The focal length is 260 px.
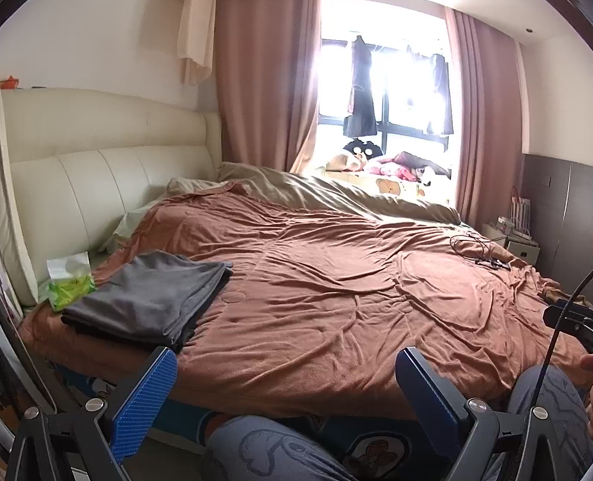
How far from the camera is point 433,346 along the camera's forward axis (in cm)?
42.7

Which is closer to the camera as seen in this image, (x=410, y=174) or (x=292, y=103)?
(x=292, y=103)

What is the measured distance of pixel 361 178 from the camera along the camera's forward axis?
1.928 m

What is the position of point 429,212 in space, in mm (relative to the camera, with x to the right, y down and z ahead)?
(787, -185, 1424)

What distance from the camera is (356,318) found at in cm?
51.9

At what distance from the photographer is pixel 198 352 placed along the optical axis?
385mm

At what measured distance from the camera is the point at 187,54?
110.4cm

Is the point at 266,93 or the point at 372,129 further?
the point at 372,129

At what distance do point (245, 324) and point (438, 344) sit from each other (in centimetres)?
38.3

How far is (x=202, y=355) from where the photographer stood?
0.379 metres

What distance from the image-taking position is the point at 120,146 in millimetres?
867

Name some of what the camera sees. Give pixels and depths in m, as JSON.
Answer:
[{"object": "brown bedspread", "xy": [346, 291], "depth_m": 0.620}, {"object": "cream headboard", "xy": [111, 189], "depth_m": 0.775}, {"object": "folded dark grey garment", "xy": [149, 300], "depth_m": 0.421}, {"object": "green tissue pack", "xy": [68, 281], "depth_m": 0.456}, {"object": "beige duvet", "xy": [325, 193], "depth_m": 1.413}]

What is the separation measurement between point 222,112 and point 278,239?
4.118ft

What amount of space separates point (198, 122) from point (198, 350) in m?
1.581

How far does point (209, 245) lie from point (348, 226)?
1.866 ft

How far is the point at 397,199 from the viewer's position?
1.489 m

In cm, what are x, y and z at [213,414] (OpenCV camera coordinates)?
(-13.9, 29.0, 35.8)

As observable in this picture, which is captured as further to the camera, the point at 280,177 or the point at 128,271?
the point at 280,177
